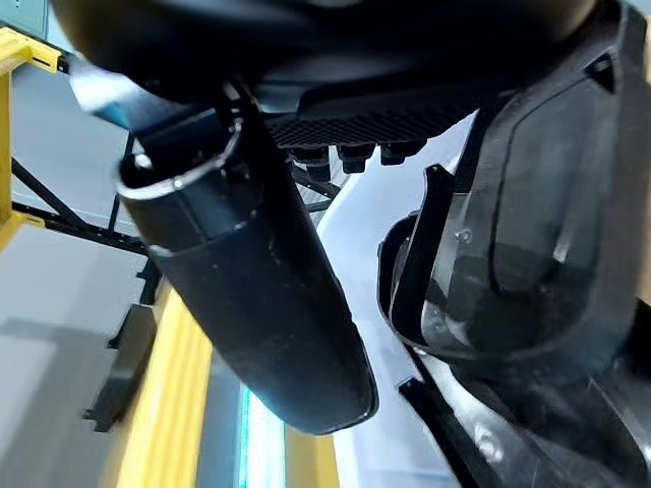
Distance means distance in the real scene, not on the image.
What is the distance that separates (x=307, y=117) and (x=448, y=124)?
0.03 meters

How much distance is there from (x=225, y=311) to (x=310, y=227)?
2.6 centimetres

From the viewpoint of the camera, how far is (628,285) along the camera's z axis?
12.1cm

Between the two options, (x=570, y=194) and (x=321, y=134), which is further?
(x=570, y=194)

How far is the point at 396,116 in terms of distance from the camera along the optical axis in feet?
0.22

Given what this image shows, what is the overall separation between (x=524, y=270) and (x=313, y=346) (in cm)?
13.4

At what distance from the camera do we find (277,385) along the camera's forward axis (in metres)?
0.08

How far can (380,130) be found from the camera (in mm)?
75

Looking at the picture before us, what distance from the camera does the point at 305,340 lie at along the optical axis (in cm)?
7.2

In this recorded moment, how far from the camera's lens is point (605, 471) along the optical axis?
4.92 inches

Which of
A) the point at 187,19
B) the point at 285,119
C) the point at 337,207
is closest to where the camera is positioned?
the point at 187,19

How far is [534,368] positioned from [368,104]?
0.12 meters

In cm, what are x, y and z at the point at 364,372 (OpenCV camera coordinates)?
(1.2, 3.5, 8.9)

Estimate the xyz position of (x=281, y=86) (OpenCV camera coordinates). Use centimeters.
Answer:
(-0.8, -3.1, 5.7)

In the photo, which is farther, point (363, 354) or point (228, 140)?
point (363, 354)

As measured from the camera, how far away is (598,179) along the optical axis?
0.14 meters

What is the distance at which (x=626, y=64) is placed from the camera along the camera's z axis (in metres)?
0.13

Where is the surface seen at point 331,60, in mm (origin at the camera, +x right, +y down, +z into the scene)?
(1, -32, 52)

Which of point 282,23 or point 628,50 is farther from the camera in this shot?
point 628,50

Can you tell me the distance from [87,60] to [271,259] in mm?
44

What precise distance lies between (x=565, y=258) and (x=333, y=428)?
0.413 ft

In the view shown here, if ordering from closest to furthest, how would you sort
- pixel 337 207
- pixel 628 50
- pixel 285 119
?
pixel 285 119 < pixel 628 50 < pixel 337 207

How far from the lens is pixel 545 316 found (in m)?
0.13
